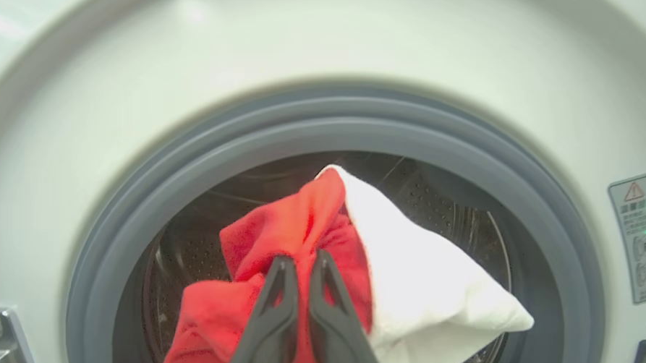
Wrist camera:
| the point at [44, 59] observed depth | 16.1 cm |
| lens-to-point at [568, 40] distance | 18.1 cm |
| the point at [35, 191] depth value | 17.7 cm |
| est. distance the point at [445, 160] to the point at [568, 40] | 7.9 cm |
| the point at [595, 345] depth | 21.4 cm |
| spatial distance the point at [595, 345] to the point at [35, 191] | 34.1 cm |
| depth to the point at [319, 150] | 18.6 cm |
